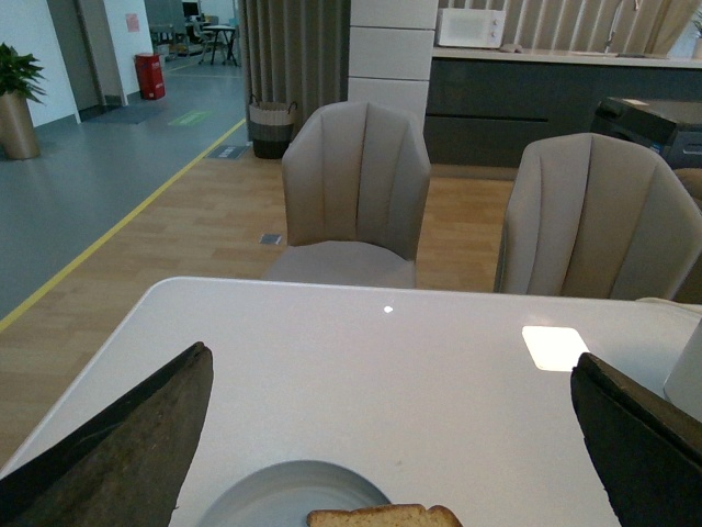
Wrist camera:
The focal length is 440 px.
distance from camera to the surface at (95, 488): 66 mm
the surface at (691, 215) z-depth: 976 mm
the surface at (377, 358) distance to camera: 631 mm
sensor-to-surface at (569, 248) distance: 1098 mm
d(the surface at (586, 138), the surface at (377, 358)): 786 mm
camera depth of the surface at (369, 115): 1224 mm
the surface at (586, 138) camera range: 1028 mm
